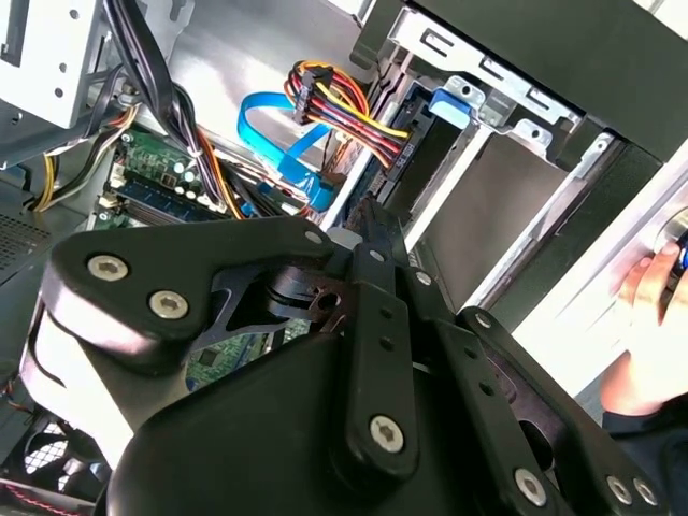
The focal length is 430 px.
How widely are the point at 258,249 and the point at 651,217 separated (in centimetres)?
40.0

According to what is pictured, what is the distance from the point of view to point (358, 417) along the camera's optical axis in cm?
6.6

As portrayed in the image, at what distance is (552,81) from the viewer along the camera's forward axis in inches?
6.01

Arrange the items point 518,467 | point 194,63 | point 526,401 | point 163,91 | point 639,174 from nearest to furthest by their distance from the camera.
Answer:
point 518,467
point 526,401
point 639,174
point 163,91
point 194,63

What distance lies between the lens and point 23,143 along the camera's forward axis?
0.203 meters

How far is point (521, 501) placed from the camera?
0.063 m

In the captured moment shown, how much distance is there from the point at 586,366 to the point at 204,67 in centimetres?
46.6

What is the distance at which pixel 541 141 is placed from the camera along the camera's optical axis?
6.98 inches

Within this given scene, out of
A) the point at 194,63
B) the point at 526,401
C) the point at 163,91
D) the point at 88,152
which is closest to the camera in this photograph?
the point at 526,401

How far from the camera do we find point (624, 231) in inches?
14.88

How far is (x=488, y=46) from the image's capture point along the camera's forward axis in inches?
5.80

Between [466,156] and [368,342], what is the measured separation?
12.7 cm

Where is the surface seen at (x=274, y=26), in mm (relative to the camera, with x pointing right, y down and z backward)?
(-48, -160, -297)

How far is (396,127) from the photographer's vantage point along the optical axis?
0.625ft

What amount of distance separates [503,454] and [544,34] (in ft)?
0.456

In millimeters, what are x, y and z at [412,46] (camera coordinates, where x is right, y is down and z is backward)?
(25, -74, -151)

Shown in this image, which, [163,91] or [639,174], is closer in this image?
[639,174]

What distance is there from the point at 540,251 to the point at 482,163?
0.140 metres

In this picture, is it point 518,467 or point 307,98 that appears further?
point 307,98

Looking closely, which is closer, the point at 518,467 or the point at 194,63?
the point at 518,467

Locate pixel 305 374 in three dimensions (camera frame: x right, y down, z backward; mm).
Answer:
(-7, 22, -80)

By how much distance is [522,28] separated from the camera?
0.144 m

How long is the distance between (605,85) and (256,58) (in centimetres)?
23.5
